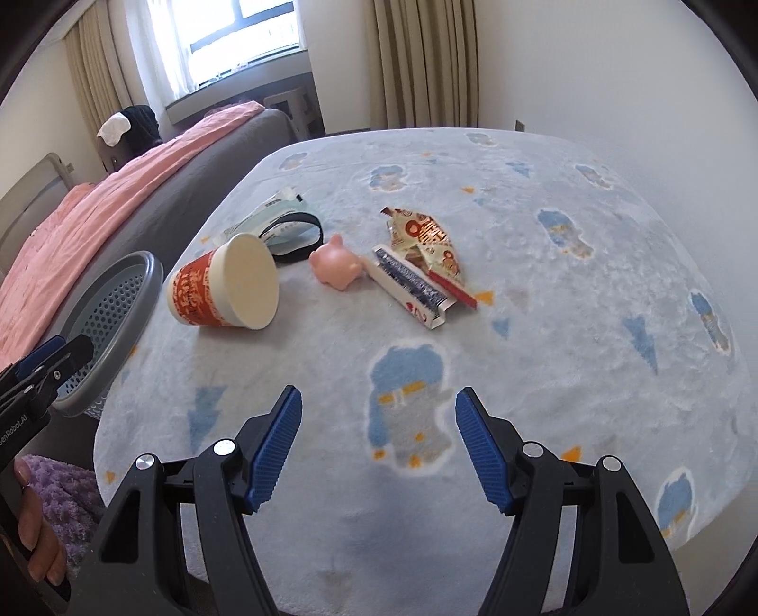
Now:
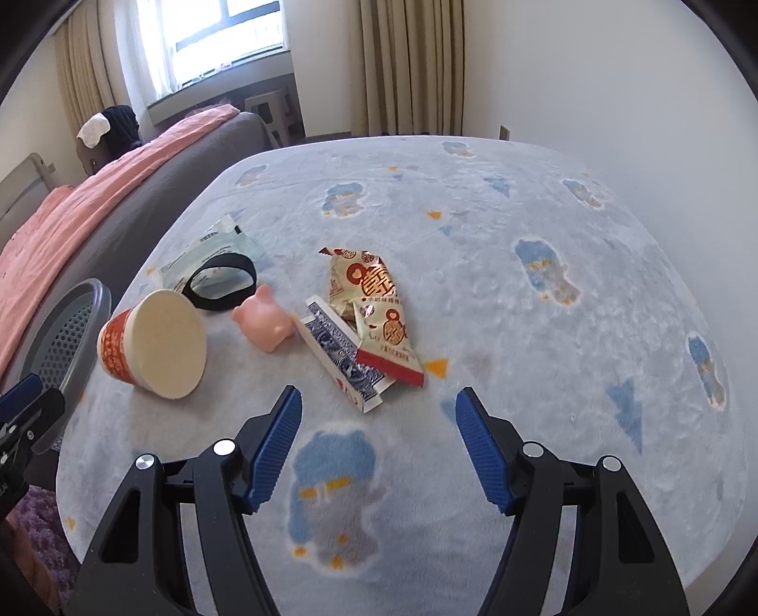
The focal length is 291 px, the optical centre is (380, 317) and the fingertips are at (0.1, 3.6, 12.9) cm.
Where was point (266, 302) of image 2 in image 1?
[339, 247]
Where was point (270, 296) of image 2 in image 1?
[342, 243]
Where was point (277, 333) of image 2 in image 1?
[352, 270]
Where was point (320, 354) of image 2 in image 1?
[391, 286]
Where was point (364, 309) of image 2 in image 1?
[426, 249]
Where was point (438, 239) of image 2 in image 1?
[474, 208]
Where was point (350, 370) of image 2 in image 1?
[418, 296]
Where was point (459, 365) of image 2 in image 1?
[502, 295]
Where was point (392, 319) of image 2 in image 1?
[448, 258]
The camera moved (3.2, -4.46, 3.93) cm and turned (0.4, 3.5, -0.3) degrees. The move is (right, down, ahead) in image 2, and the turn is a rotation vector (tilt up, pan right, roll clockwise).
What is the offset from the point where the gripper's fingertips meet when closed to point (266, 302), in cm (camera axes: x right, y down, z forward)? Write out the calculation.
Same point in image 1: (339, 247)
Lens distortion: too large to triangulate
Depth ≈ 18.9 cm
Right of the camera ≈ -7.8 cm
Down from the camera ≈ -1.1 cm
Offset = (right, down, depth) - fingertips = (-7.8, -1.1, 18.9) - (0.1, 3.6, 12.9) = (-7.9, -4.7, 6.0) cm
Between the fingers? no
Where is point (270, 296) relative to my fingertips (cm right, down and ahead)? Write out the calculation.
Same point in image 1: (342, 243)
Lens distortion: too large to triangulate
Depth ≈ 19.4 cm
Right of the camera ≈ -7.7 cm
Down from the camera ≈ -1.5 cm
Offset = (right, down, depth) - fingertips = (-7.7, -1.5, 19.4) - (0.1, 3.6, 12.9) = (-7.8, -5.1, 6.5) cm
Between the fingers? no
